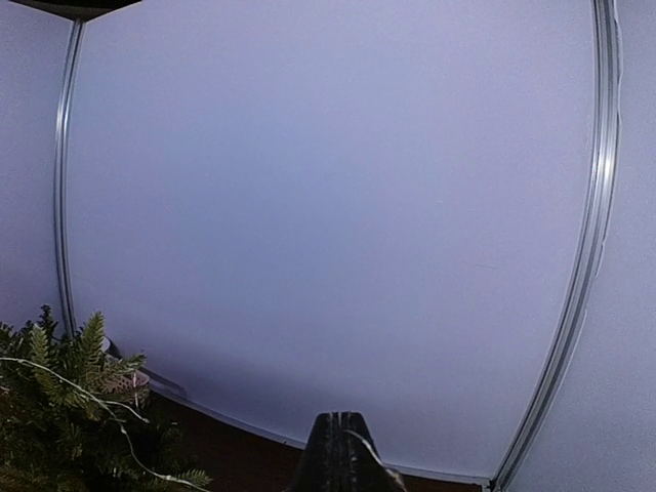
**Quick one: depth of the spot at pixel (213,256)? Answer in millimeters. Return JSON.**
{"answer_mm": 641}

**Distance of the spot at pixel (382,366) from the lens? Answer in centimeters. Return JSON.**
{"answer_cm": 58.5}

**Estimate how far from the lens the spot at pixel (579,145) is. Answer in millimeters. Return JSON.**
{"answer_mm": 438}

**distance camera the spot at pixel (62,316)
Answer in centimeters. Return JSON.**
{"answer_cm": 80.3}

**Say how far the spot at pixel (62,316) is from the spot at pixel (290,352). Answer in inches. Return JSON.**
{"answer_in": 29.5}

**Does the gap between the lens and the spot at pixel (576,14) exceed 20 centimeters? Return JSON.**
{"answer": true}

